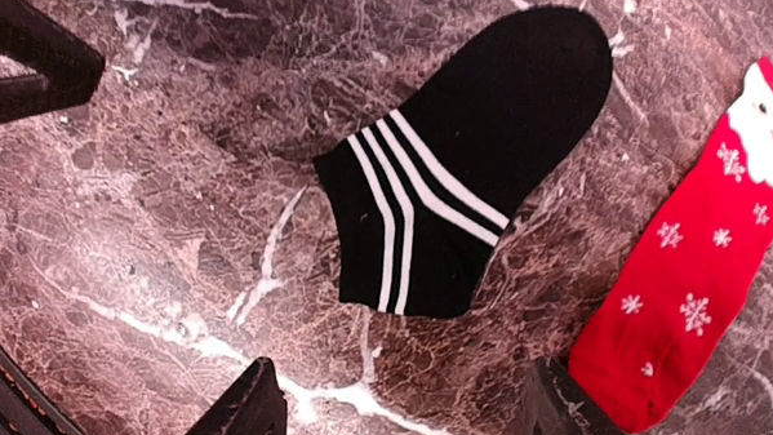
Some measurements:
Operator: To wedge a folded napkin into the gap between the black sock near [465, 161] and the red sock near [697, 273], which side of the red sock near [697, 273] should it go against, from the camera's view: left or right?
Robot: Left
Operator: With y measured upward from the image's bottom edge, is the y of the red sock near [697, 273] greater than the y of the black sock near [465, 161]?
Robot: No
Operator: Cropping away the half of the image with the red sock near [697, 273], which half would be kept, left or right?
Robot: Left
